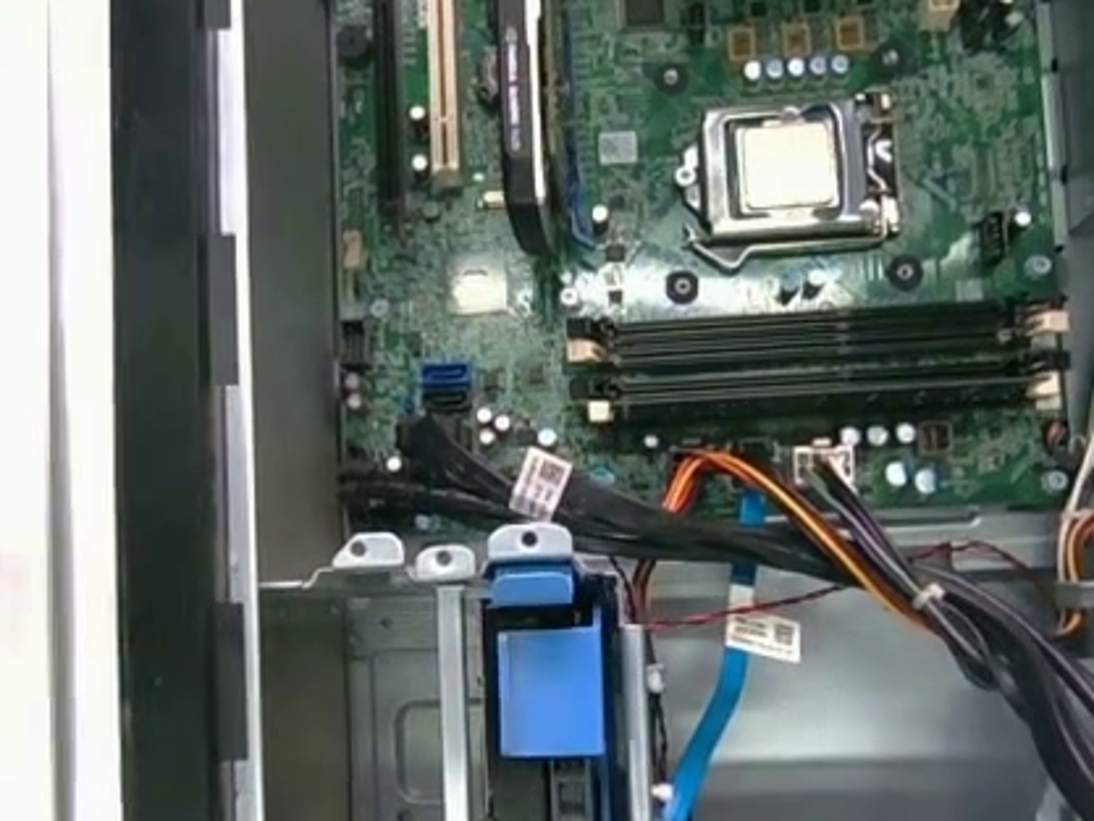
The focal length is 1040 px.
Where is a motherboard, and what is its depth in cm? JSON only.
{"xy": [696, 169], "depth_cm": 36.1}
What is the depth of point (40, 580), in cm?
39.8
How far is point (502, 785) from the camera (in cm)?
22.0
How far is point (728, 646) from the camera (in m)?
0.307
